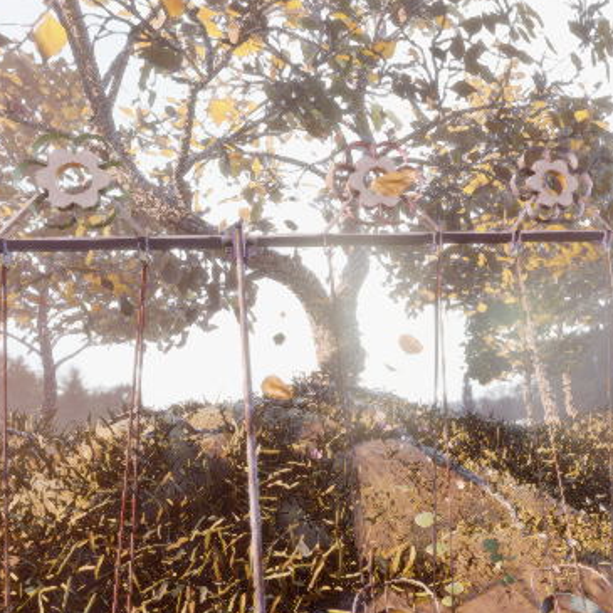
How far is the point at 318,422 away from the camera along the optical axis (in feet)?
55.6

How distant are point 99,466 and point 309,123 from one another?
9.66 meters

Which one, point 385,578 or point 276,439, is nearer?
point 385,578

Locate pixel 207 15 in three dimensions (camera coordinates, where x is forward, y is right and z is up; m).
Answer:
(19.33, -3.09, 9.64)

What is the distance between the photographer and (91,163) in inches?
260

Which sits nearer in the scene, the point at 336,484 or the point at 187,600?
the point at 187,600

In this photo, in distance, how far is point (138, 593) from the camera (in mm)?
10335

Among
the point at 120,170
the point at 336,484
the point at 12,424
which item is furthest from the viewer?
the point at 12,424

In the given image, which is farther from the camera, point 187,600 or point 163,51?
point 163,51

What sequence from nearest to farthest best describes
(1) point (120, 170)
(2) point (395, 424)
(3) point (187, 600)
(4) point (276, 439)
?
(3) point (187, 600) → (4) point (276, 439) → (2) point (395, 424) → (1) point (120, 170)

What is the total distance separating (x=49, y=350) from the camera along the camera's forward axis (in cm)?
4251

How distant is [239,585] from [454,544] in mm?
4494

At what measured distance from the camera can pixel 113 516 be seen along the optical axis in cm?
1181

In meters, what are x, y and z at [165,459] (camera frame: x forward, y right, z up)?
(12.02, -2.94, -3.36)

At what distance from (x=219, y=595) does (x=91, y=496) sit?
424 cm

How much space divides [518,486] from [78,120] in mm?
40082

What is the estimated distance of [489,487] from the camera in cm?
1230

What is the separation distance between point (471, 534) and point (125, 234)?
967 cm

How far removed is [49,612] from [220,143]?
51.9 feet

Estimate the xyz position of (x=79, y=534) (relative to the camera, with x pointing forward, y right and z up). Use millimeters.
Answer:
(11615, -4549, -4767)

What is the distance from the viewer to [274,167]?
33.1 metres

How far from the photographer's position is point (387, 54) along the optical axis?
2038 centimetres

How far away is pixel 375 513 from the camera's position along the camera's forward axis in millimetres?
12590
